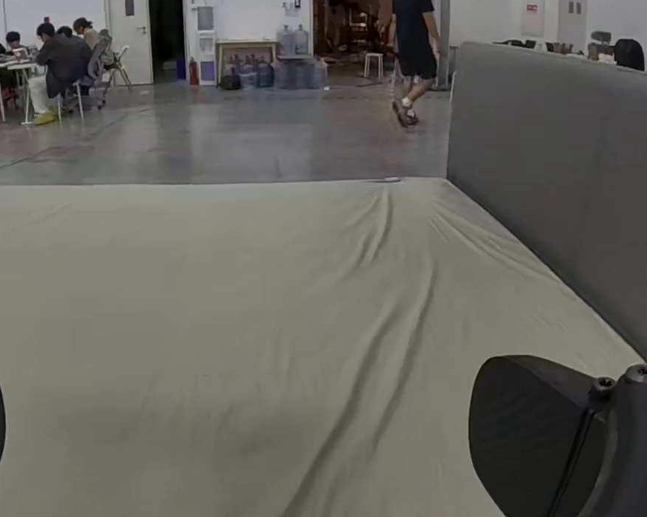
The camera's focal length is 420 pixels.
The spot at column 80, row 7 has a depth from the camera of five hundred twelve centimetres.
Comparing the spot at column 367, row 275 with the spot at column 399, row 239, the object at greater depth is the spot at column 399, row 239.
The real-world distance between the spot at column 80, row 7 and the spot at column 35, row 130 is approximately three hundred twelve centimetres.
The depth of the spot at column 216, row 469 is fifty-five centimetres.
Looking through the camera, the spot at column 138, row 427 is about fifty-eight centimetres away.
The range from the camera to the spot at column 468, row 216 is one hundred twenty-seven centimetres.
